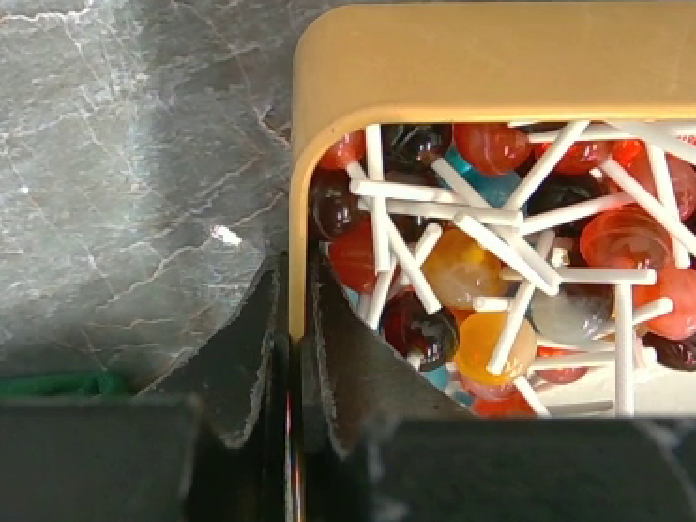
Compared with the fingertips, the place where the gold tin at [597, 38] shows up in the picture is higher.
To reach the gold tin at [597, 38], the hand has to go right.
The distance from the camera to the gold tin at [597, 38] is 4.5 inches.
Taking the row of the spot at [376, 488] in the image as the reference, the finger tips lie above it.
